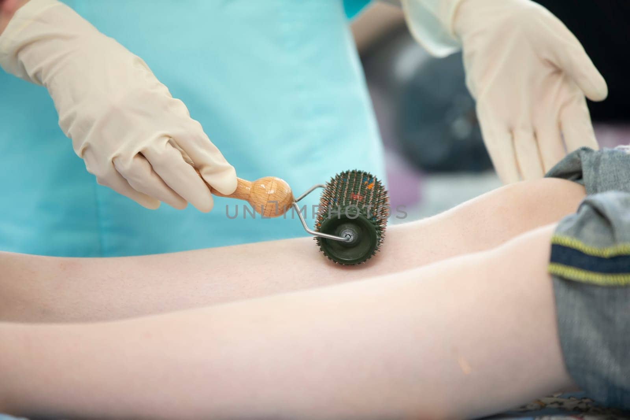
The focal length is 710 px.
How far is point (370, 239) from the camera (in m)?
0.535
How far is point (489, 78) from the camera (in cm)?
76.6
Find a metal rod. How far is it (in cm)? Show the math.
Location: (314, 232)
Edge pixels: (293, 203), (349, 241)
Size in pixels = sqrt((349 - 293)**2 + (241 - 203)**2) = 68 px
Physical size ~ 5.1 cm
Depth = focal length * physical size / size in pixels = 710 * 5.1 / 68 = 53.2 cm
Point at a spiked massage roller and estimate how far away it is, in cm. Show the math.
Location: (334, 214)
Edge pixels: (208, 185), (386, 225)
Size in pixels = sqrt((386 - 208)**2 + (225 - 185)**2) = 182 px
Physical size ~ 14.0 cm
Depth = focal length * physical size / size in pixels = 710 * 14.0 / 182 = 54.6 cm
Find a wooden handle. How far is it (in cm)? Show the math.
Location: (261, 195)
Edge pixels: (197, 172), (293, 200)
Size in pixels = sqrt((293 - 197)**2 + (200 - 172)**2) = 100 px
Physical size ~ 7.7 cm
Depth = focal length * physical size / size in pixels = 710 * 7.7 / 100 = 54.7 cm
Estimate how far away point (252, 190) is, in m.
0.550
